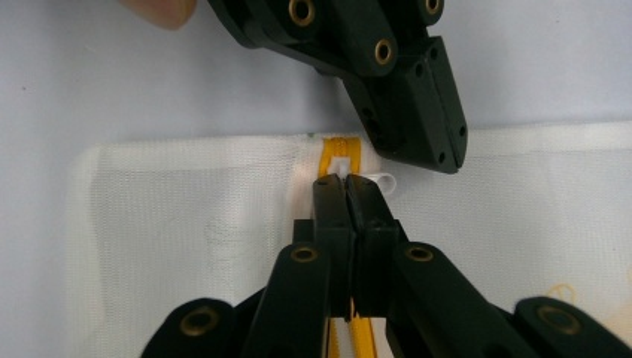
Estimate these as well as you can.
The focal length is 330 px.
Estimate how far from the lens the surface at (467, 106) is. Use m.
0.120 m.

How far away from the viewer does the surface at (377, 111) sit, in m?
0.085 m.

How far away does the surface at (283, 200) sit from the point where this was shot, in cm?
11.2 cm.

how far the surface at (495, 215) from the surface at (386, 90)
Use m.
0.068 m.

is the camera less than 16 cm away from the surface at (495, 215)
Yes.

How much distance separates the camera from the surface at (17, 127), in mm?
109 mm.

